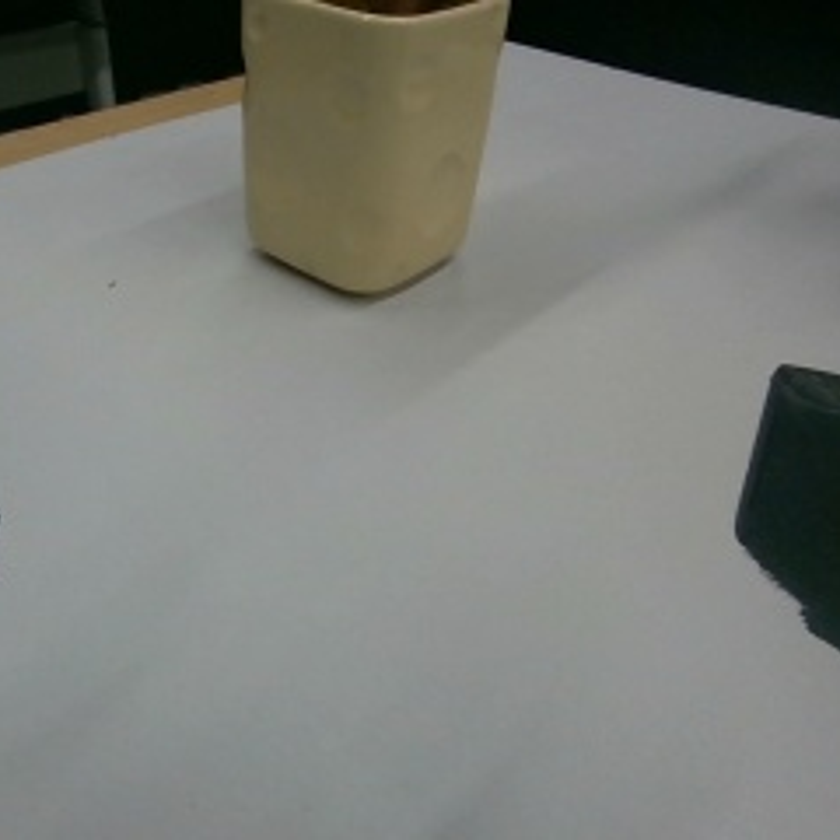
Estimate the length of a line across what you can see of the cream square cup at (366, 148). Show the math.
Physical size ~ 9.8 cm
Endpoints: (246, 148), (484, 148)
Size in pixels = 484 - 246 = 238 px
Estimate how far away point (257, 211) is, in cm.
32.7
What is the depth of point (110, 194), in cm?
39.9
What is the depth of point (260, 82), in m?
0.29
